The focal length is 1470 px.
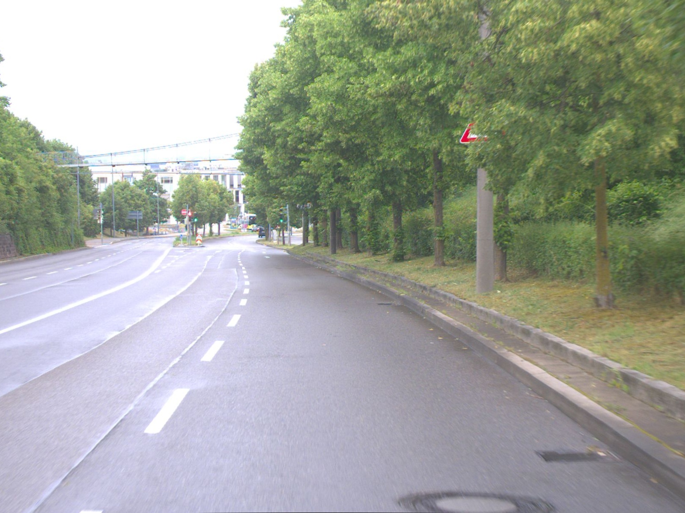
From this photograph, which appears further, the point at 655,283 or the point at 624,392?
the point at 655,283

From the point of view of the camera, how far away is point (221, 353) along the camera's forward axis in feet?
57.8

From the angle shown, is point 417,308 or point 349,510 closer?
point 349,510

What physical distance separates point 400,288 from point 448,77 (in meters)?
9.71

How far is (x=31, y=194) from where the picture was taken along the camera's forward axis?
74.7 meters

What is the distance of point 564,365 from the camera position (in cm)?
1483

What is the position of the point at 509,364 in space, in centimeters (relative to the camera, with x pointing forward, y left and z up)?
(1632, -185, -119)

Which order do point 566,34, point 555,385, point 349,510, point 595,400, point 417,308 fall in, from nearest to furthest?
point 349,510, point 595,400, point 555,385, point 566,34, point 417,308

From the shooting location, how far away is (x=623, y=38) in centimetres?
1579

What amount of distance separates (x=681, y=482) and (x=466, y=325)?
41.8 ft

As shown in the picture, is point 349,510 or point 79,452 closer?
point 349,510

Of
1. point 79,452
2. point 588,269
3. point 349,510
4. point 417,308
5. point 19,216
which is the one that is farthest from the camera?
point 19,216

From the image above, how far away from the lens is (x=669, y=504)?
8457 millimetres

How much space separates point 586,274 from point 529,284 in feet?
9.20

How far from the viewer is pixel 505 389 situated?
1422cm

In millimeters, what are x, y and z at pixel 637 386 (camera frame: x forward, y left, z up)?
(12104, -2423, -1060)

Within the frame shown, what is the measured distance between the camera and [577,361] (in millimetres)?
14642

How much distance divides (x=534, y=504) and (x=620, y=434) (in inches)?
88.5

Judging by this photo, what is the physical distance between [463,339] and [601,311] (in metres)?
2.67

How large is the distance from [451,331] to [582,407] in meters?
10.5

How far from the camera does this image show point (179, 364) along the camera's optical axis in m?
16.2

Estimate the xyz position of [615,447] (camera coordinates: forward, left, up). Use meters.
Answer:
(10.40, -1.93, -1.34)

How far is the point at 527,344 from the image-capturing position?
17525 mm
